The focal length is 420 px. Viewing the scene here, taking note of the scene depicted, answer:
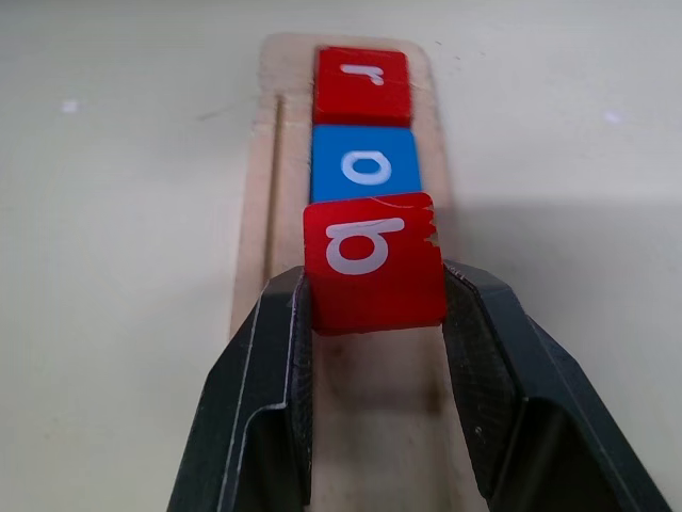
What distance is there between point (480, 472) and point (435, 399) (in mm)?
30

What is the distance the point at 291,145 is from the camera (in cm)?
13.5

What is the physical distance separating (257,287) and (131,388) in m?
0.039

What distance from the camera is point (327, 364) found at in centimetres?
10.4

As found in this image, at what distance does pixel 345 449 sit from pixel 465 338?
0.039m

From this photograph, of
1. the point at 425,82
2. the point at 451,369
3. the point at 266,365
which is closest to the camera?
the point at 266,365

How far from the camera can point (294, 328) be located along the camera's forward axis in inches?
2.80

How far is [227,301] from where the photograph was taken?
112 mm

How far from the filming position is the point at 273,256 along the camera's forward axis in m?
0.117

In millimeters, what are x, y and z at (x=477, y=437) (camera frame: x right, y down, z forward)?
(25, 31, 72)

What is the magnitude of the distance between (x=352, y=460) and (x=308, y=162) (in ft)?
0.279

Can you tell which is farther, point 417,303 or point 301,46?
point 301,46

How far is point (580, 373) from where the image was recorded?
0.203 feet

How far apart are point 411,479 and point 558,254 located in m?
0.078

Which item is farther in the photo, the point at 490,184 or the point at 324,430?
the point at 490,184

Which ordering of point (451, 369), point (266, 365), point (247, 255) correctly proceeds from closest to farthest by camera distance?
1. point (266, 365)
2. point (451, 369)
3. point (247, 255)

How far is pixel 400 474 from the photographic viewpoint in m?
0.093

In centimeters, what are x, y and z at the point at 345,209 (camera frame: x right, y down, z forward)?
(0.2, -1.1, 10.0)

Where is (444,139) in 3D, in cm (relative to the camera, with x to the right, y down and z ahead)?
(3.7, -4.0, 14.3)

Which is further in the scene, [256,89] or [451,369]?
[256,89]

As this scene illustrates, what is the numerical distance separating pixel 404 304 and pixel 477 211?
0.181 feet

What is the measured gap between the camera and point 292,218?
0.122 m

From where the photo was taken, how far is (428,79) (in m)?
0.155
